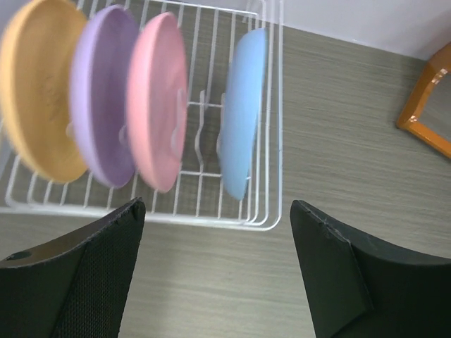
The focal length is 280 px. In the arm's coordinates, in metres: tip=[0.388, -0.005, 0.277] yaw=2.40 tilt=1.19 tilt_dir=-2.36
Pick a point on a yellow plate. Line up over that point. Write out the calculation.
Yellow plate: pixel (41, 35)
Spot straight below the gripper: (200, 238)
Error right in the picture ≈ -0.168 m
Error up in the picture ≈ 0.180 m
Picture right, in the arm's axes = (cos(yaw), sin(yaw)) = (cos(2.40), sin(2.40)) = (-0.737, 0.675)
Picture up, in the arm's axes = (-sin(yaw), cos(yaw)) = (-0.675, -0.737)
Move = error right × picture right + error up × picture up = -0.168 × (-0.737, 0.675) + 0.180 × (-0.675, -0.737) = (0.002, -0.246) m
Target = tip + move = (0.388, -0.005) + (0.002, -0.246) = (0.390, -0.251) m
Distance to move = √(0.002² + (-0.246)²) = 0.246 m
Lined up to begin with (within 0.02 m)? 0.246 ≥ 0.02, so no
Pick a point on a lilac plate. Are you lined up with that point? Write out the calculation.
Lilac plate: pixel (99, 72)
Spot straight below the gripper: (200, 238)
Error right in the picture ≈ -0.105 m
Error up in the picture ≈ 0.138 m
Picture right, in the arm's axes = (cos(yaw), sin(yaw)) = (cos(2.40), sin(2.40)) = (-0.737, 0.675)
Picture up, in the arm's axes = (-sin(yaw), cos(yaw)) = (-0.675, -0.737)
Move = error right × picture right + error up × picture up = -0.105 × (-0.737, 0.675) + 0.138 × (-0.675, -0.737) = (-0.016, -0.173) m
Target = tip + move = (0.388, -0.005) + (-0.016, -0.173) = (0.372, -0.178) m
Distance to move = √((-0.016)² + (-0.173)²) = 0.174 m
Lined up (within 0.02 m)? 0.174 ≥ 0.02, so no
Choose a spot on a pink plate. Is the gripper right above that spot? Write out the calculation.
Pink plate: pixel (162, 60)
Spot straight below the gripper: (200, 238)
Error right in the picture ≈ -0.053 m
Error up in the picture ≈ 0.184 m
Picture right, in the arm's axes = (cos(yaw), sin(yaw)) = (cos(2.40), sin(2.40)) = (-0.737, 0.675)
Picture up, in the arm's axes = (-sin(yaw), cos(yaw)) = (-0.675, -0.737)
Move = error right × picture right + error up × picture up = -0.053 × (-0.737, 0.675) + 0.184 × (-0.675, -0.737) = (-0.085, -0.171) m
Target = tip + move = (0.388, -0.005) + (-0.085, -0.171) = (0.303, -0.176) m
Distance to move = √((-0.085)² + (-0.171)²) = 0.191 m
Lined up (within 0.02 m)? 0.191 ≥ 0.02, so no
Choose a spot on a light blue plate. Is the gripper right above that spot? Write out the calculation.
Light blue plate: pixel (246, 72)
Spot straight below the gripper: (200, 238)
Error right in the picture ≈ 0.028 m
Error up in the picture ≈ 0.126 m
Picture right, in the arm's axes = (cos(yaw), sin(yaw)) = (cos(2.40), sin(2.40)) = (-0.737, 0.675)
Picture up, in the arm's axes = (-sin(yaw), cos(yaw)) = (-0.675, -0.737)
Move = error right × picture right + error up × picture up = 0.028 × (-0.737, 0.675) + 0.126 × (-0.675, -0.737) = (-0.106, -0.074) m
Target = tip + move = (0.388, -0.005) + (-0.106, -0.074) = (0.282, -0.079) m
Distance to move = √((-0.106)² + (-0.074)²) = 0.129 m
Lined up (within 0.02 m)? 0.129 ≥ 0.02, so no
